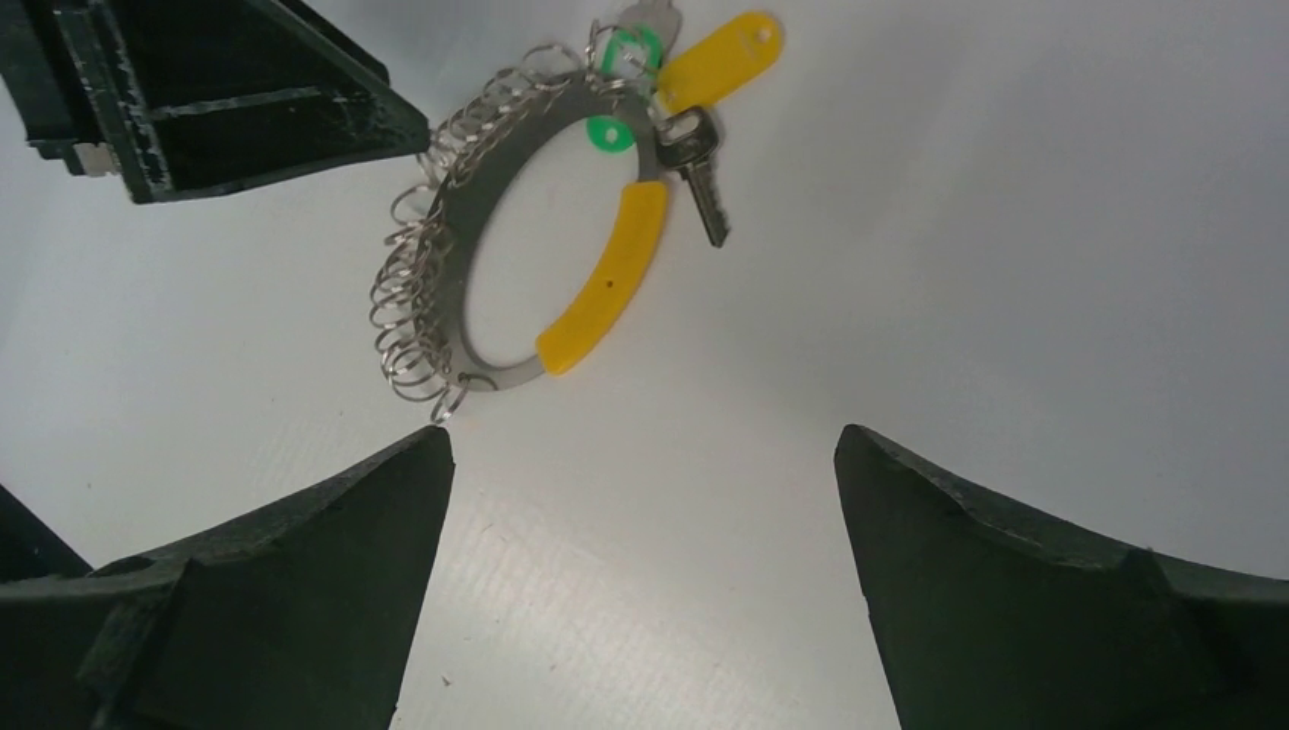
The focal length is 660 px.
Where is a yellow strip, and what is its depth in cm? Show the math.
Location: (570, 338)
Edges: (553, 373), (662, 184)
Apparent size = √((662 - 553)² + (373 - 184)²) = 218 px
Physical size ≈ 8.1 cm
Depth = focal length · physical size / apparent size = 660 · 8.1 / 218 = 24.5 cm
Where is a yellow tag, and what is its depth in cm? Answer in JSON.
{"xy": [741, 49], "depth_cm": 23.5}
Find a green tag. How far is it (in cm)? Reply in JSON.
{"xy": [605, 130], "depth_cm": 24.9}
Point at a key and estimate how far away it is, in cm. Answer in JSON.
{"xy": [686, 140], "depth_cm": 23.8}
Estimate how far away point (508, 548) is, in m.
0.25
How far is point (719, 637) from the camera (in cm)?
22.6
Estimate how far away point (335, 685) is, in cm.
9.3
